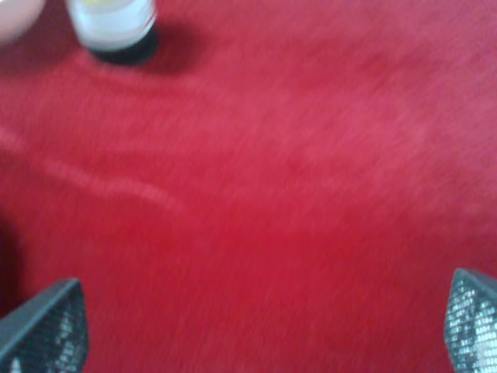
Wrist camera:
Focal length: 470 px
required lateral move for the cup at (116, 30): Left
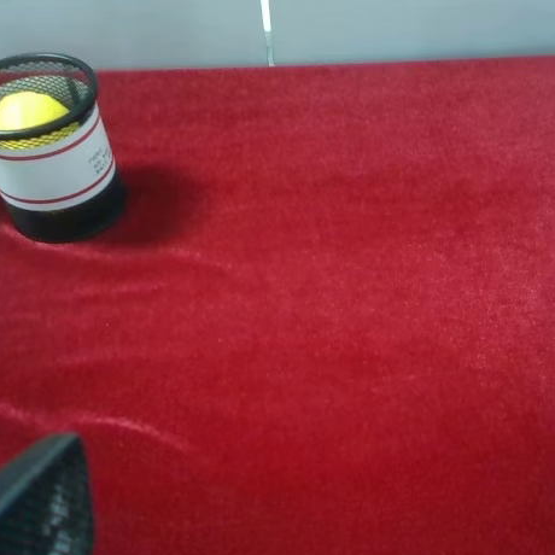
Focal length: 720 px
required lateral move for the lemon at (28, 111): Left
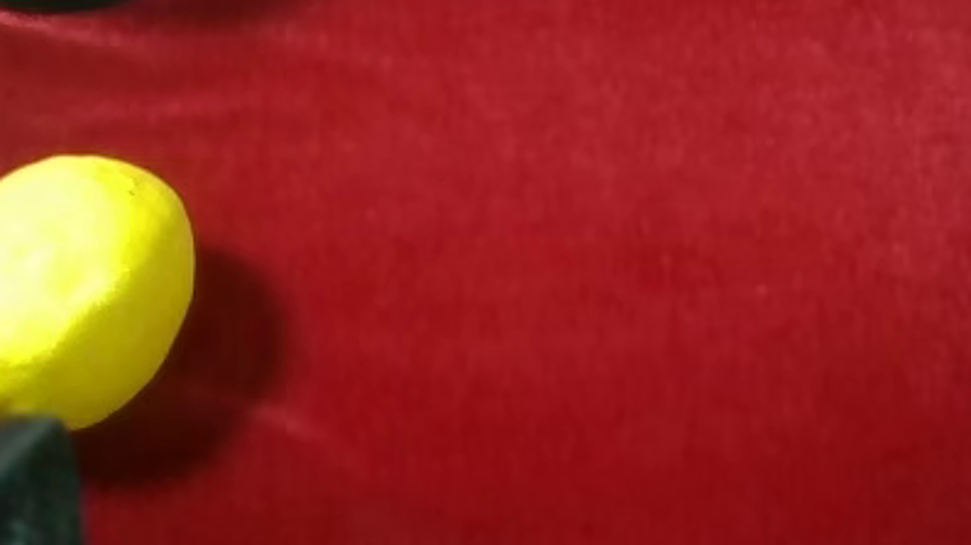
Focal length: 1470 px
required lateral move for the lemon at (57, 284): Left
